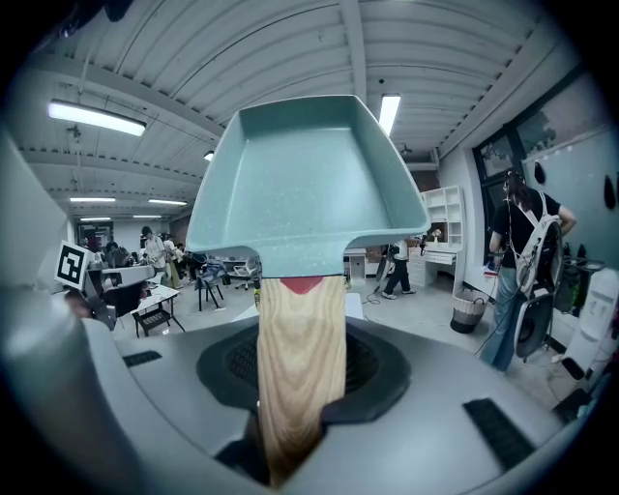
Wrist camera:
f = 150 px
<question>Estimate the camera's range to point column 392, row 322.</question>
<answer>166 cm</answer>
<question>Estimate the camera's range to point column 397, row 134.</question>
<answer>208 cm</answer>
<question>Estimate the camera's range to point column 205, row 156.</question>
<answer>183 cm</answer>
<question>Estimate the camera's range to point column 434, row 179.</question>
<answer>274 cm</answer>
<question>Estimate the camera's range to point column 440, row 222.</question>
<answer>255 cm</answer>
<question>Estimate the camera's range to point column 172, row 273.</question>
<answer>344 cm</answer>
